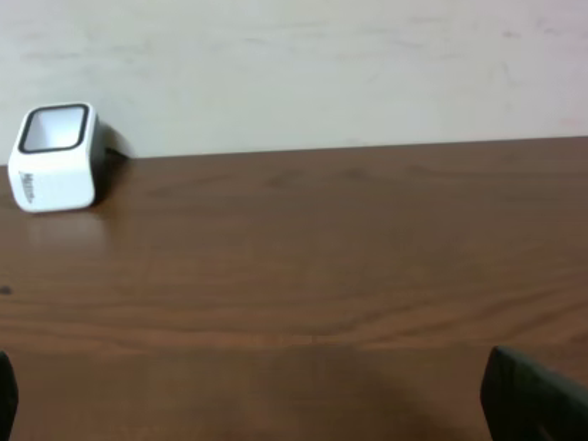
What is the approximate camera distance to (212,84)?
56.4 cm

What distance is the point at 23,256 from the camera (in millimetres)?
420

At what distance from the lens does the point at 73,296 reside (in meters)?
0.368

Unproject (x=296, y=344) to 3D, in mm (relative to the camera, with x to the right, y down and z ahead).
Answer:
(1, 86, 322)

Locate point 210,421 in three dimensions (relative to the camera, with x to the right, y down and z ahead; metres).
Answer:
(-0.050, 0.120, 0.269)

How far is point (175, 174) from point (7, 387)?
1.639 feet

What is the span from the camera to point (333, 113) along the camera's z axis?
0.591 m

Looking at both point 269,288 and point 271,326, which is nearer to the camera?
point 271,326

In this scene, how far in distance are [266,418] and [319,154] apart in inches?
15.29

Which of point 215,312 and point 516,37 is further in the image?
point 516,37

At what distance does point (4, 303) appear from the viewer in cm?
36.2

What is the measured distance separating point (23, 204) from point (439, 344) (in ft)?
1.417

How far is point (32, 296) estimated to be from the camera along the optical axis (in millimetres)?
368

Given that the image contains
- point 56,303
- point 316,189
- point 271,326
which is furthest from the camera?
point 316,189

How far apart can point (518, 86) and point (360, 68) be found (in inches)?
7.59

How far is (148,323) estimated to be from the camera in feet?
1.117

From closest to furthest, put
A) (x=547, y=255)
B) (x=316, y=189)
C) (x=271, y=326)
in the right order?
(x=271, y=326)
(x=547, y=255)
(x=316, y=189)

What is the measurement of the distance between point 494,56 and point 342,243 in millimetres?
319

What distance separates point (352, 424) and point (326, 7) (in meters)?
0.441

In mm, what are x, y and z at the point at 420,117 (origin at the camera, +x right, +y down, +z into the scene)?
(157, -130, 601)

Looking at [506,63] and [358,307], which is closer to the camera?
[358,307]

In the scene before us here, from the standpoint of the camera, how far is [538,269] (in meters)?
0.390

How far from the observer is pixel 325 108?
58.8cm
